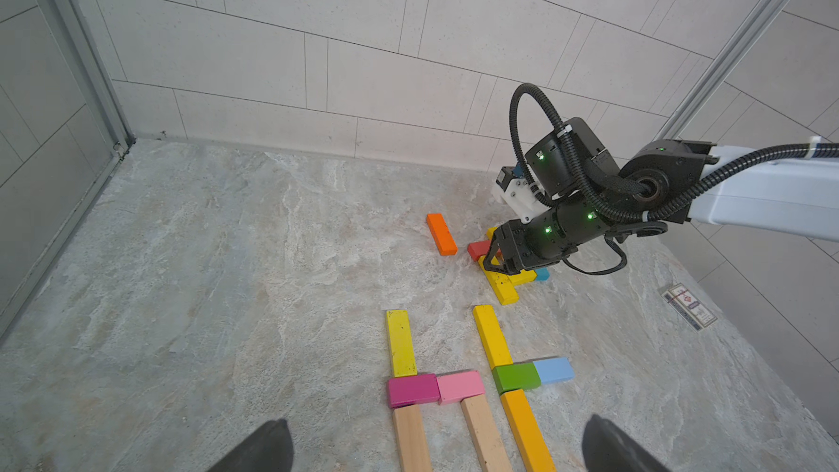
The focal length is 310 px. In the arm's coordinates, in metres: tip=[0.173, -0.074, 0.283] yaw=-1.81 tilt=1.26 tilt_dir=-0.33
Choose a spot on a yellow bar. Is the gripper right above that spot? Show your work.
Yellow bar: at (397, 316)
Spot straight below the gripper: below the picture
Gap right in the picture: about 0.014 m
Gap up in the picture: about 0.208 m
Picture right, in the arm's axes = (cos(yaw), sin(yaw)) = (cos(-1.81), sin(-1.81)) = (-0.237, -0.972)
Picture up, in the arm's axes = (-sin(yaw), cos(yaw)) = (0.972, -0.237)
Move = gap right * picture right + gap up * picture up = 0.014 * (-0.237, -0.972) + 0.208 * (0.972, -0.237) = (0.199, -0.063) m
Target = tip + move = (0.173, -0.074) + (0.199, -0.063) = (0.372, -0.137) m
Distance to move = sqrt(0.199^2 + (-0.063)^2) = 0.209 m
Lined up (within 0.02 m)? 0.209 >= 0.02, so no
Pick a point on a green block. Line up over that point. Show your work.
Green block: at (513, 377)
Spot straight below the gripper: below the picture
Gap right in the picture: about 0.176 m
Gap up in the picture: about 0.149 m
Picture right, in the arm's axes = (cos(yaw), sin(yaw)) = (cos(-1.81), sin(-1.81)) = (-0.237, -0.972)
Picture up, in the arm's axes = (-sin(yaw), cos(yaw)) = (0.972, -0.237)
Move = gap right * picture right + gap up * picture up = 0.176 * (-0.237, -0.972) + 0.149 * (0.972, -0.237) = (0.103, -0.206) m
Target = tip + move = (0.173, -0.074) + (0.103, -0.206) = (0.276, -0.280) m
Distance to move = sqrt(0.103^2 + (-0.206)^2) = 0.230 m
Already lined up (within 0.02 m)? 0.230 >= 0.02, so no
